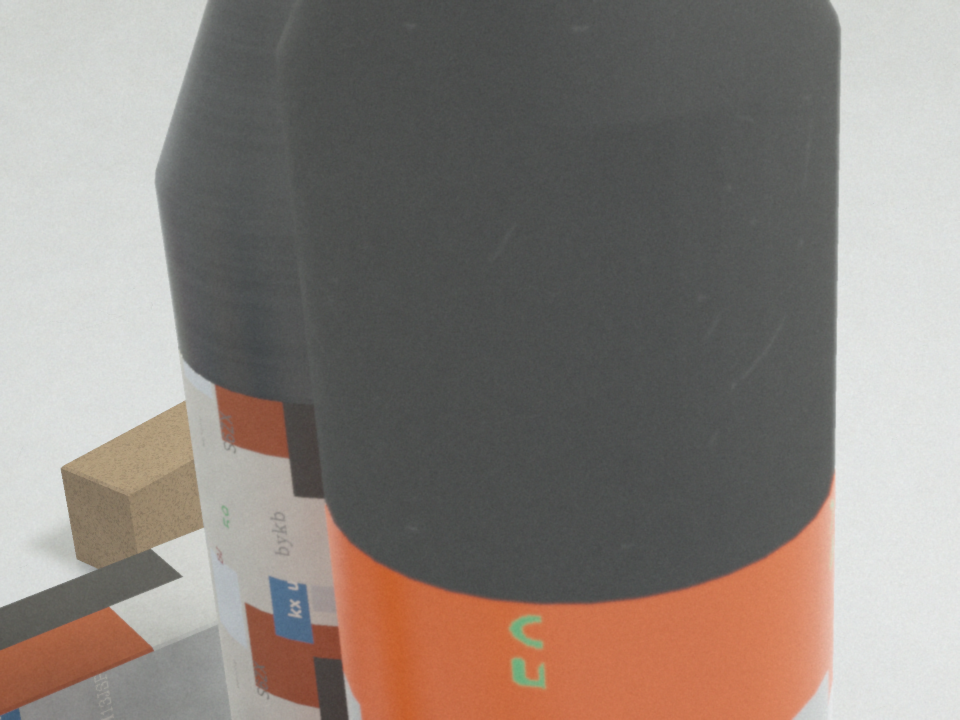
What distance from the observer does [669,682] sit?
32.3 centimetres

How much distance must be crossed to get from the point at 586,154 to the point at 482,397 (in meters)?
0.041

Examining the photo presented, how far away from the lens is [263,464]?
15.85 inches

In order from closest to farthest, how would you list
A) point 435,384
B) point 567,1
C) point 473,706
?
1. point 567,1
2. point 435,384
3. point 473,706

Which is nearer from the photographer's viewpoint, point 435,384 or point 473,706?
point 435,384

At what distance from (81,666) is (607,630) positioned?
233 millimetres

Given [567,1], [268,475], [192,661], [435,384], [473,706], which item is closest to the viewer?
[567,1]

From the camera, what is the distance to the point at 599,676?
0.321 meters

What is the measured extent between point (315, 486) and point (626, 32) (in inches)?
5.80

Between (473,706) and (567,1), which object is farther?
(473,706)

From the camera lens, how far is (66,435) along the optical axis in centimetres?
71.2

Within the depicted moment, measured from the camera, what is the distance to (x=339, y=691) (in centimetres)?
42.2

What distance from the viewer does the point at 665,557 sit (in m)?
0.313

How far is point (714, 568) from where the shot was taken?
0.318 m

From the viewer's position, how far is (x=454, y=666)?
1.072 ft

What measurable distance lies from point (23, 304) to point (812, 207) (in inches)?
22.01

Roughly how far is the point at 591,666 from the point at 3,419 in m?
0.448

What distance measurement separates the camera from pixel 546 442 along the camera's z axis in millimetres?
303

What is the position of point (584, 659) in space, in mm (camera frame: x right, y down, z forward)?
(16, 47, 319)

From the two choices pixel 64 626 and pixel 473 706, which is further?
pixel 64 626

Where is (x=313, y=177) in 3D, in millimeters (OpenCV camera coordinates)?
(-25, -27, 306)

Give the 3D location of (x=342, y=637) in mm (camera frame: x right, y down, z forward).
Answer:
(-24, 48, 357)

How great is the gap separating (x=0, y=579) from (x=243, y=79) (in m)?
0.296
